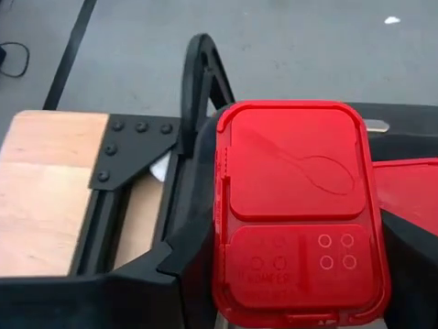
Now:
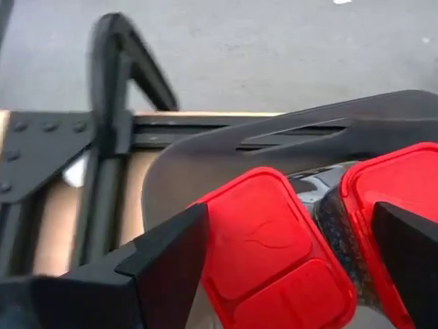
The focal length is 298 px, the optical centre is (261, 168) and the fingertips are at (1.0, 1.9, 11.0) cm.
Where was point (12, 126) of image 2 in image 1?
[111, 126]
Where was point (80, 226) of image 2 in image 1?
[161, 217]
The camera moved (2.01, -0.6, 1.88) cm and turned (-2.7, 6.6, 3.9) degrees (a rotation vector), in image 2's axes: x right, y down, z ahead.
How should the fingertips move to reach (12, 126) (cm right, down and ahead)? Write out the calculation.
Match in image 1: (111, 126)
Lens distortion: small
With the camera's turn undone = (111, 126) rotated by (2.7, -6.6, -3.9) degrees = (61, 120)
Parallax in x = 61 − 12 = 49 px
Pixels from centre = 61 − 261 = -200 px
Depth = (focal length × move right − pixels from centre × move ahead) ÷ parallax = (298 × 2.01 − (-200) × 1.88) ÷ 49 = (598.98 − (-376)) ÷ 49 = 974.98 ÷ 49 = 19.9 cm
Right of the camera ≈ -16.9 cm
Down from the camera ≈ -2.9 cm
Offset = (right, down, depth) − fingertips = (-16.9, -2.9, 19.9) − (1.0, 1.9, 11.0) = (-17.9, -4.8, 8.9) cm
Between the fingers? no
